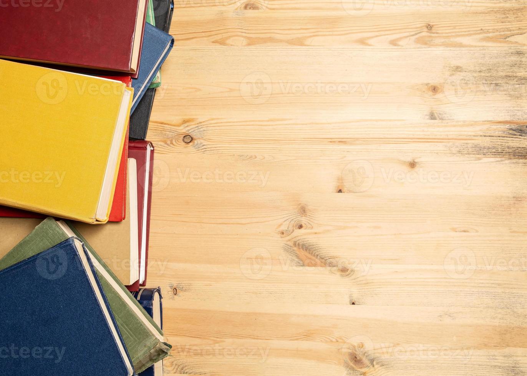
* **farther one between pixel 516,78 and pixel 120,112:** pixel 516,78
* **the maroon book at 143,198 distance to camera:** 24.8 inches
* **pixel 25,154 depth:** 21.8 inches
* **pixel 417,216 camera range:** 26.4 inches
